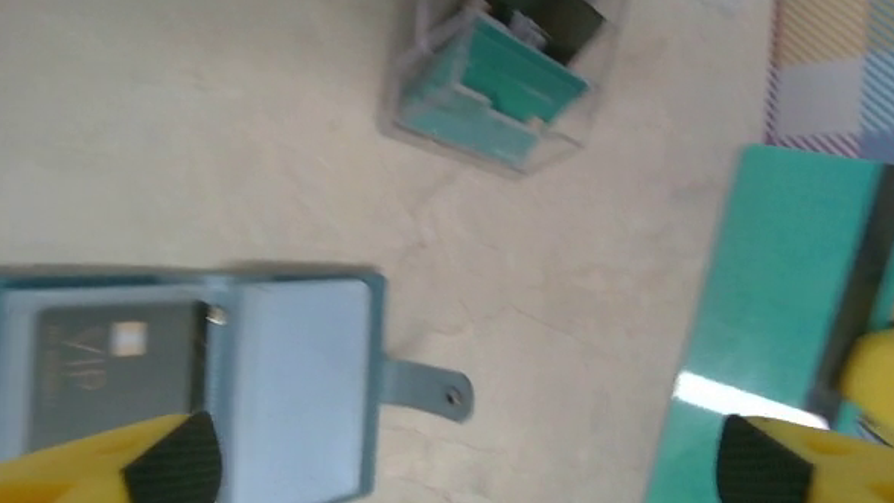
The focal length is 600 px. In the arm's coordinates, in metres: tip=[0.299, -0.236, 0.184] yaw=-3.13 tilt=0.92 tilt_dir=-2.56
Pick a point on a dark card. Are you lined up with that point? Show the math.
Dark card: at (114, 365)
Where the gripper would land if it went straight down: (121, 327)
Offset right in the picture ≈ -0.002 m
Offset up in the picture ≈ -0.013 m
Picture right, in the arm's axes = (cos(yaw), sin(yaw)) = (cos(-3.13), sin(-3.13)) = (-1.000, -0.012)
Picture up, in the arm's axes = (-sin(yaw), cos(yaw)) = (0.012, -1.000)
Move = offset right * picture right + offset up * picture up = -0.002 * (-1.000, -0.012) + (-0.013) * (0.012, -1.000) = (0.002, 0.013) m
Target = tip + move = (0.299, -0.236) + (0.002, 0.013) = (0.301, -0.223) m
Distance to move = sqrt(0.002^2 + 0.013^2) = 0.013 m
Lined up (within 0.02 m)? 0.013 < 0.02, so yes
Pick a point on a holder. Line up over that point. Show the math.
Holder: at (290, 387)
Where the gripper would land if it went straight down: (121, 327)
Offset right in the picture ≈ 0.063 m
Offset up in the picture ≈ -0.035 m
Picture right, in the arm's axes = (cos(yaw), sin(yaw)) = (cos(-3.13), sin(-3.13)) = (-1.000, -0.012)
Picture up, in the arm's axes = (-sin(yaw), cos(yaw)) = (0.012, -1.000)
Move = offset right * picture right + offset up * picture up = 0.063 * (-1.000, -0.012) + (-0.035) * (0.012, -1.000) = (-0.063, 0.034) m
Target = tip + move = (0.299, -0.236) + (-0.063, 0.034) = (0.236, -0.202) m
Distance to move = sqrt((-0.063)^2 + 0.034^2) = 0.072 m
Lined up already (within 0.02 m)? 0.072 >= 0.02, so no
